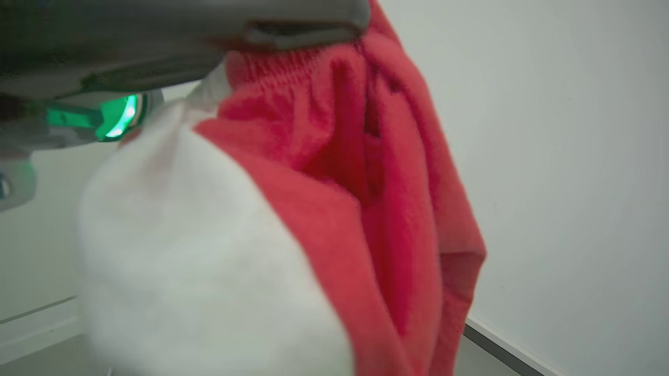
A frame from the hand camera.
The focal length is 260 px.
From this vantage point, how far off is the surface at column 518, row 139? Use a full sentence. The z-distance from the camera to the surface at column 518, row 139 is 50.9cm.
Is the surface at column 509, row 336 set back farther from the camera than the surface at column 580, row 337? Yes
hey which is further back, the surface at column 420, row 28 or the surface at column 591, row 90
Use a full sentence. For the surface at column 420, row 28 versus the surface at column 591, row 90, the deeper object is the surface at column 420, row 28.
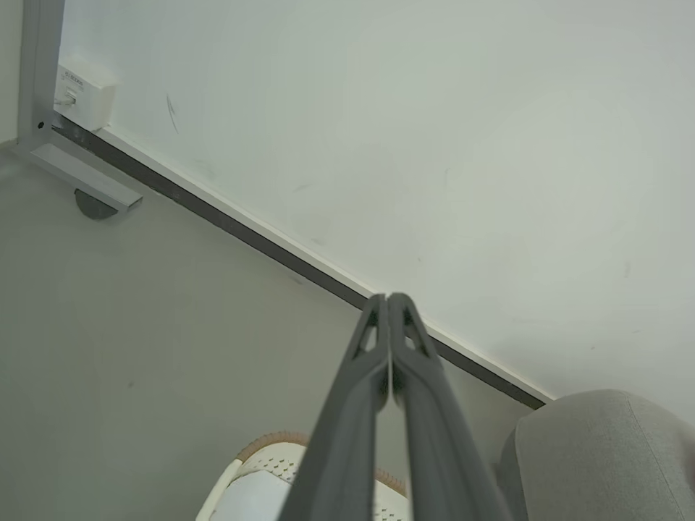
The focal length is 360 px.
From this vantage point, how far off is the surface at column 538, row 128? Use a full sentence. The z-distance from the camera to the surface at column 538, row 128 is 55.8cm.
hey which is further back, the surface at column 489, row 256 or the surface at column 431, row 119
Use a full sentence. For the surface at column 489, row 256 versus the surface at column 431, row 119, the deeper object is the surface at column 489, row 256.
